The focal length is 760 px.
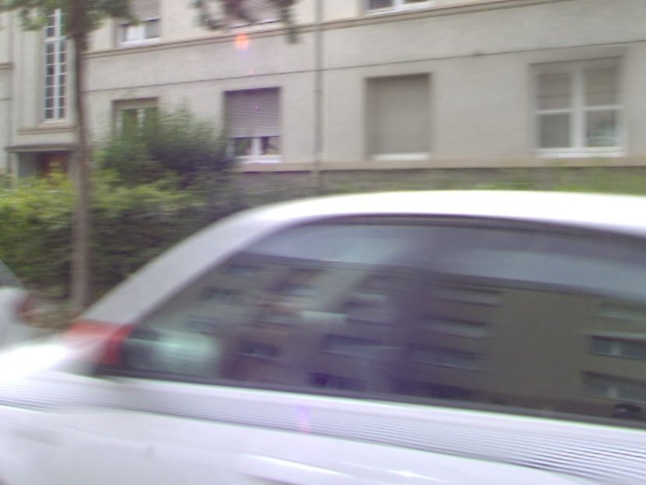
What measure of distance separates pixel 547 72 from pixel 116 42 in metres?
11.0

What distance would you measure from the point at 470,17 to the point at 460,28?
0.27 metres

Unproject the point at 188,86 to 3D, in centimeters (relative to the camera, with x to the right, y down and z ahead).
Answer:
(-332, -368, 1834)

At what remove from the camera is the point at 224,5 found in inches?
333

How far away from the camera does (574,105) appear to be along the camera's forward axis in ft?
47.6

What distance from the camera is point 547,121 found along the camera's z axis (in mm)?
14733

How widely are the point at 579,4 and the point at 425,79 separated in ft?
10.6

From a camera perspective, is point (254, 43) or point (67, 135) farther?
point (67, 135)

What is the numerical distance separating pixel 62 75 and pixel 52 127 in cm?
158

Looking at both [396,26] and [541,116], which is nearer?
[541,116]

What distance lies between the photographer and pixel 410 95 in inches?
628

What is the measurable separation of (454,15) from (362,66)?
7.21 ft

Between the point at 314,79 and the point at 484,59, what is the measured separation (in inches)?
148

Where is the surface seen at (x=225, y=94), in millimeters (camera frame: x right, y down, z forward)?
(-2328, -3392, 17861)

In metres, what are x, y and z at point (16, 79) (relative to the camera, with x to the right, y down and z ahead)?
(-8.93, -4.56, 21.33)

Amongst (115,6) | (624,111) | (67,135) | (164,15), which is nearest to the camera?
(115,6)

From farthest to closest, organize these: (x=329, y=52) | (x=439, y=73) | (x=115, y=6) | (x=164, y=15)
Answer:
(x=164, y=15), (x=329, y=52), (x=439, y=73), (x=115, y=6)

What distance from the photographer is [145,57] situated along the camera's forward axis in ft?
62.1

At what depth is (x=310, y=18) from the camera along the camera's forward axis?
1670 centimetres

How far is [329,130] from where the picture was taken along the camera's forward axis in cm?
1665

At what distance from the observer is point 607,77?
14.2 m

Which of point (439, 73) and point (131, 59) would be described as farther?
point (131, 59)

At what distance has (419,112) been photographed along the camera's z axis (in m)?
15.9
